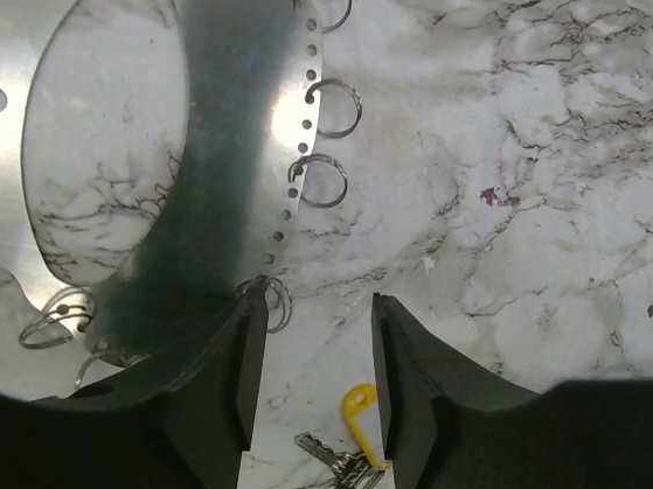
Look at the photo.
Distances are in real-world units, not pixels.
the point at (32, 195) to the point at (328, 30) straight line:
13 centimeters
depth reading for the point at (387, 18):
19 centimeters
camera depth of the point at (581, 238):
25 centimeters
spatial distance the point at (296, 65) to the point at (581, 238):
18 centimeters
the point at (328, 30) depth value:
19 centimeters
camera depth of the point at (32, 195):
16 centimeters
